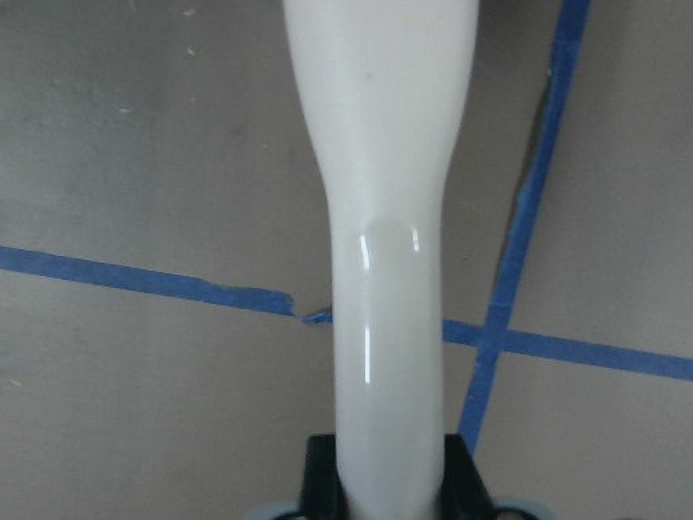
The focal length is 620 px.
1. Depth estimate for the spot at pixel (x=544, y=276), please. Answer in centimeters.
24.9
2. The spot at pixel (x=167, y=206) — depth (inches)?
9.5
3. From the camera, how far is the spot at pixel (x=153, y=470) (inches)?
11.0
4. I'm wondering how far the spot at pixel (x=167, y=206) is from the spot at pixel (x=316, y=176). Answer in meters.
0.060
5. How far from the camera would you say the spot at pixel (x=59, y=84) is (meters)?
0.227
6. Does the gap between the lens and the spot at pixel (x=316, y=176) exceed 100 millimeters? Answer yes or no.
Yes.
